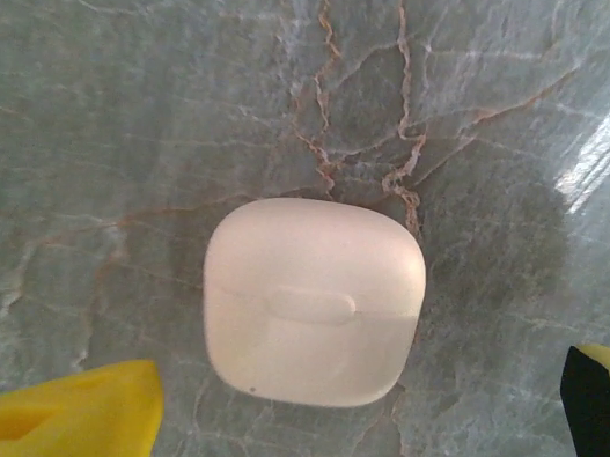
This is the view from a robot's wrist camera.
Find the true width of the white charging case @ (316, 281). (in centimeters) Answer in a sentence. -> The white charging case @ (316, 281) measures 4.5 centimeters across.
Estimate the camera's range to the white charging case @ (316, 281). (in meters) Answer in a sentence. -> In this image, the depth of the white charging case @ (316, 281) is roughly 0.090 meters.
